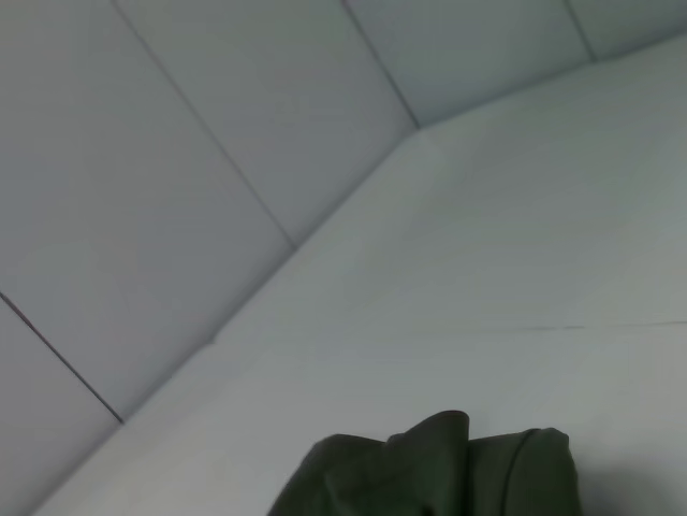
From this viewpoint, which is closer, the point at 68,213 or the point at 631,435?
the point at 631,435

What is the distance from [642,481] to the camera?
1.124 ft

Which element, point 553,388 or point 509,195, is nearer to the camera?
point 553,388

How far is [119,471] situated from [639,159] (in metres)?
0.650

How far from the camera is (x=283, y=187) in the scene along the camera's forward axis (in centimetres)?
109.6

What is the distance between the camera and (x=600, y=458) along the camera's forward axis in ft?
1.216

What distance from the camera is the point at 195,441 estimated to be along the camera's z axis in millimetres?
694

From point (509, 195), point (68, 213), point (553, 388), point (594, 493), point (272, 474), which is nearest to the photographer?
point (594, 493)

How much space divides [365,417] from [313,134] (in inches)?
27.43

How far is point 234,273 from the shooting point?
1025mm

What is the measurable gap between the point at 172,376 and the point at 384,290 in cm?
37.8

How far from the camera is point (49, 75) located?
0.871 meters

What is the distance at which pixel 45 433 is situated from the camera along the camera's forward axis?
832 mm

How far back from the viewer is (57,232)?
863mm

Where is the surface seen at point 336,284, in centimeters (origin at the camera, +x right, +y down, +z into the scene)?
(-1.7, 3.0, 84.3)

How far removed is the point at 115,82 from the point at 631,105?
68.2 cm

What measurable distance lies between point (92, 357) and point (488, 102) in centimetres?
75.1

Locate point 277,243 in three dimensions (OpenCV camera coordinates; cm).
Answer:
(-11.9, -2.9, 108.1)

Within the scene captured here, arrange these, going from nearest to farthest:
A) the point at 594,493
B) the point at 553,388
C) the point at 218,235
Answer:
1. the point at 594,493
2. the point at 553,388
3. the point at 218,235

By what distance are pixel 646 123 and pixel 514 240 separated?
20.5 cm

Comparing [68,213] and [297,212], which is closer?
[68,213]

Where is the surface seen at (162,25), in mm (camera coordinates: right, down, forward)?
(-277, -350, 975)

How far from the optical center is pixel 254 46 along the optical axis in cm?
107.3
